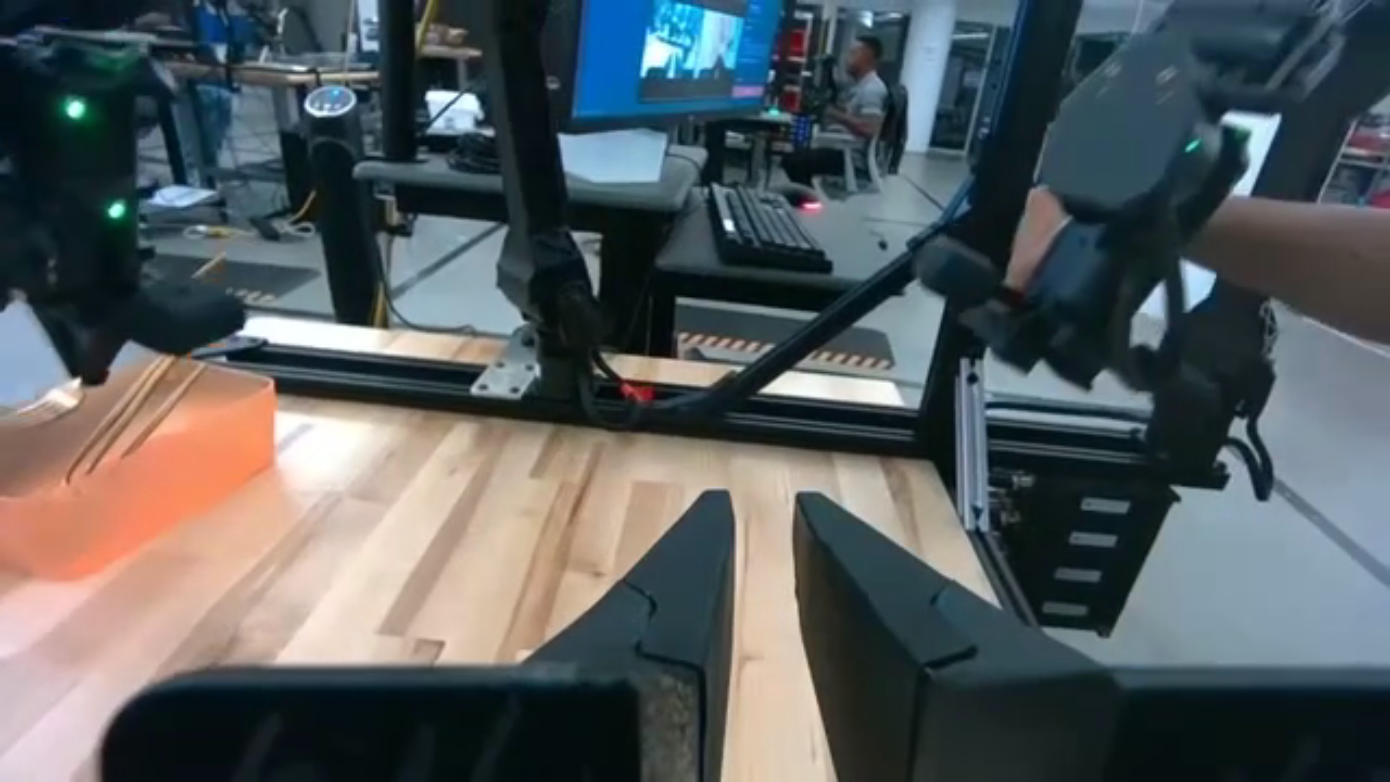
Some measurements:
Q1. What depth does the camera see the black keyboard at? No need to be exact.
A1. 1.08 m.

